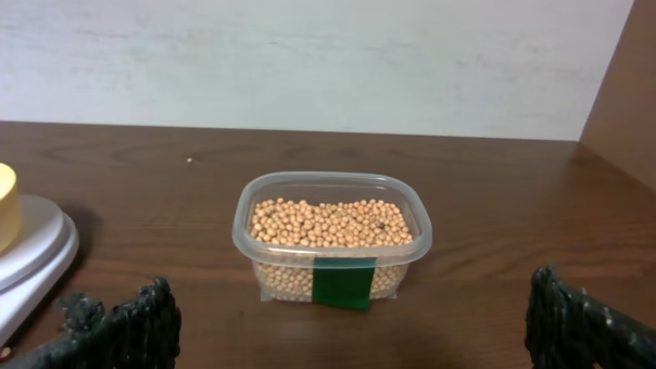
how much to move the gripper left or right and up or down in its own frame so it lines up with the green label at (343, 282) left by 0.001 metres, down by 0.106 metres
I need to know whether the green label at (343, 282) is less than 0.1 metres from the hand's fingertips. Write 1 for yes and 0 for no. 0
